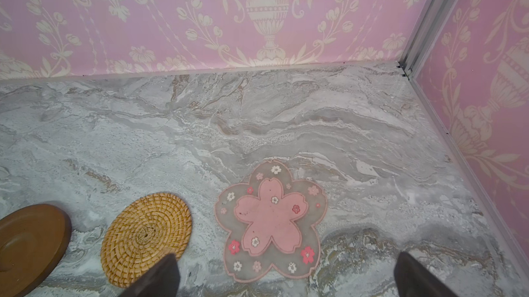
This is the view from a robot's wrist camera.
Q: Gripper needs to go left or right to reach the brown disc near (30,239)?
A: left
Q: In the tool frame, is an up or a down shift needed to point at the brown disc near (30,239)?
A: down
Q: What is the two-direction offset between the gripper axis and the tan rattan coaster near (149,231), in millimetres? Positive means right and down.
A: [-171, 138]
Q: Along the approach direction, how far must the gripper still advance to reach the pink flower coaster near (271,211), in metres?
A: 0.166
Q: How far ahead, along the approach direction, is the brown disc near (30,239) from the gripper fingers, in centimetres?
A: 13.5
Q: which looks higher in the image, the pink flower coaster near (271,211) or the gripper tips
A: the pink flower coaster near (271,211)
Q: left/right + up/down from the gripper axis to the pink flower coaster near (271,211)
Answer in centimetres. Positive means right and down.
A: [-1.5, 12.8]
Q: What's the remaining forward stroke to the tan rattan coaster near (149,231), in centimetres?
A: 14.4
